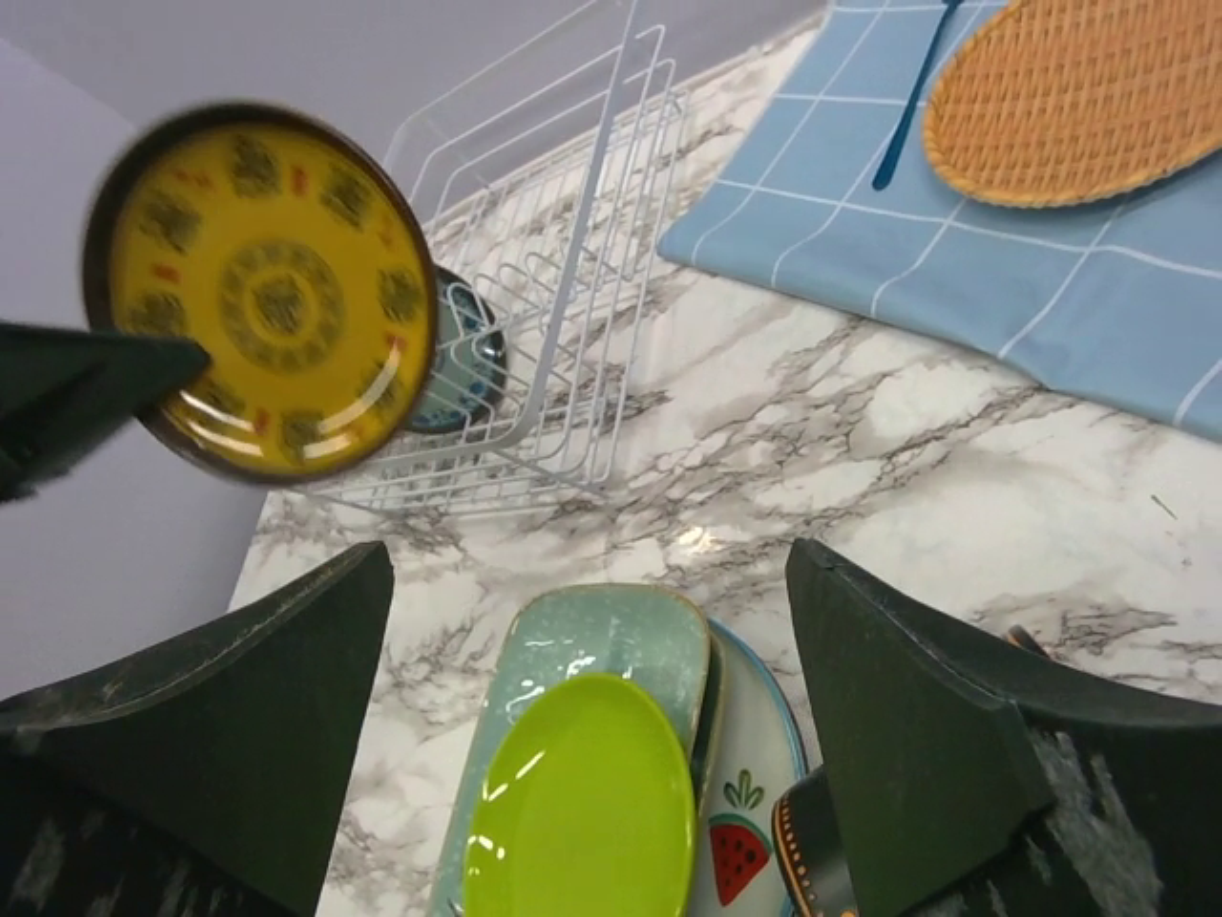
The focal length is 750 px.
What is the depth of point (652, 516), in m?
0.482
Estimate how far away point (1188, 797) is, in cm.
4.9
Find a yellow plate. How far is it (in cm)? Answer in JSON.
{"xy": [249, 234], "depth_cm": 30.6}
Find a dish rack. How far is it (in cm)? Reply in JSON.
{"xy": [548, 237], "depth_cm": 70.8}
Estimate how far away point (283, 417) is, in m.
0.320
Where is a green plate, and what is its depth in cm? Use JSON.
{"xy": [583, 822], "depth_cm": 34.3}
